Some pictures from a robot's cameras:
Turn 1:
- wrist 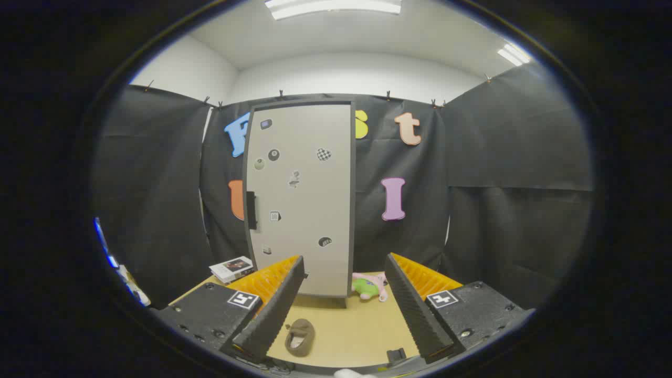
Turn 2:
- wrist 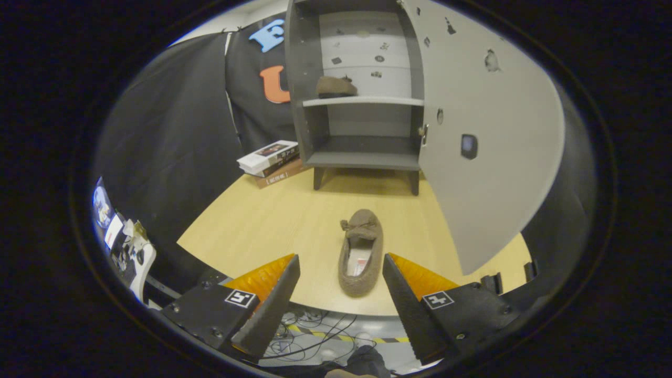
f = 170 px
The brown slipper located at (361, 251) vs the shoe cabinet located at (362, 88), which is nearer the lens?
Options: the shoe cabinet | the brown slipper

the brown slipper

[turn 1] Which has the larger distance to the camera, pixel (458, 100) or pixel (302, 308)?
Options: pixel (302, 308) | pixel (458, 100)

pixel (458, 100)

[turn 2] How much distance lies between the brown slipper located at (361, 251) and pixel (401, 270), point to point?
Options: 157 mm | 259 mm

259 mm

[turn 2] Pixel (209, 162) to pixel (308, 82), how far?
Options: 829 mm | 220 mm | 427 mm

829 mm

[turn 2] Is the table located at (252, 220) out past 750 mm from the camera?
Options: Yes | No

No

